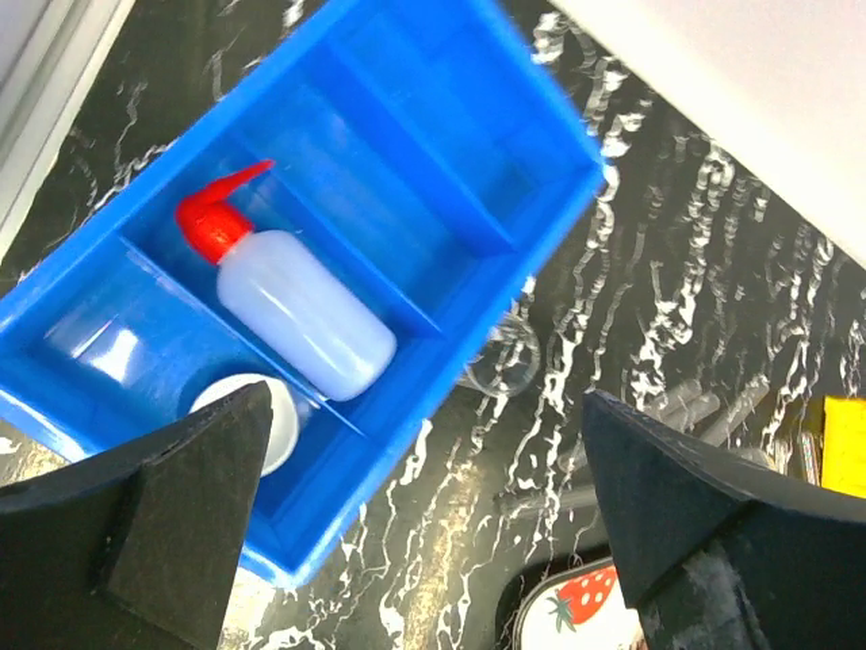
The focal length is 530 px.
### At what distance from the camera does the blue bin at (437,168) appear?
Along the camera's viewing axis, the blue bin is 34.9 centimeters out.

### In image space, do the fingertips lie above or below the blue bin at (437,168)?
The fingertips appear below the blue bin at (437,168) in the 2D image.

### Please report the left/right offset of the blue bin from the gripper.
Seen from the wrist camera, the blue bin is offset from the fingertips by 0.2 centimeters right.

